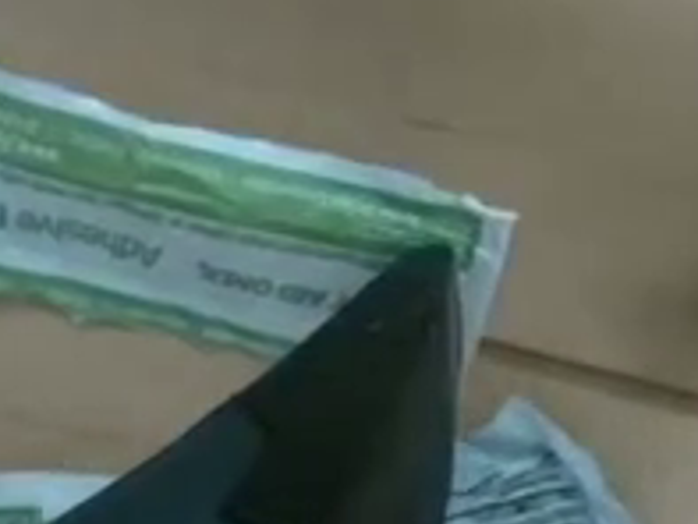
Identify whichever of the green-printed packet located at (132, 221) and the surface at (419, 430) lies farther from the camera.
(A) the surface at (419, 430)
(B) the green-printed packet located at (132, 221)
B
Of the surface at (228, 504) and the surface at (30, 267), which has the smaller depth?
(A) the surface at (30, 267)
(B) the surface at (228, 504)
B
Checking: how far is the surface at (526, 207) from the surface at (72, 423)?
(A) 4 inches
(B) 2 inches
B
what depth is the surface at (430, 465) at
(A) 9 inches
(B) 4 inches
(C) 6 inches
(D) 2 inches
B
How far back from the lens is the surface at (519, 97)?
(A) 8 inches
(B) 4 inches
B
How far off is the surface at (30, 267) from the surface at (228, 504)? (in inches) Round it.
2 inches.
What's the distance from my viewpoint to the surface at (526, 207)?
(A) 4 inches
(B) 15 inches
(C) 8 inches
A
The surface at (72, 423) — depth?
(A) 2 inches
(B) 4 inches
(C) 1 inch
B
